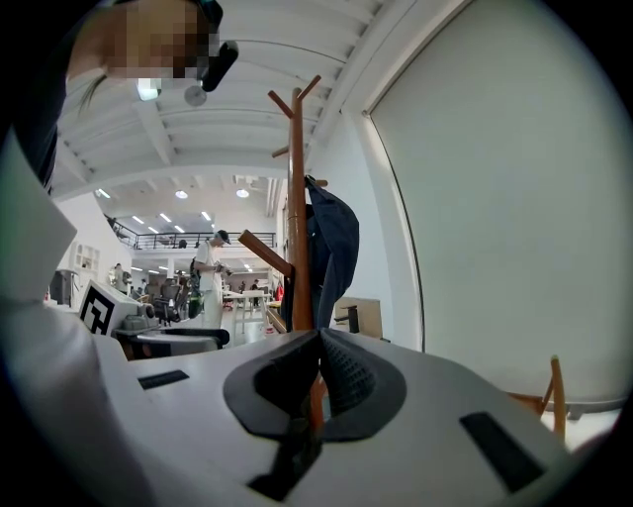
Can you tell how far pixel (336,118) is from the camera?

That's 133.5 centimeters.

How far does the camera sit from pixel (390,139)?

It's about 96.6 centimeters away.

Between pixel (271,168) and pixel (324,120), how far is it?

Straight line: 99.1 centimeters.

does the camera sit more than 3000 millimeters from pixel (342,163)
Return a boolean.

False

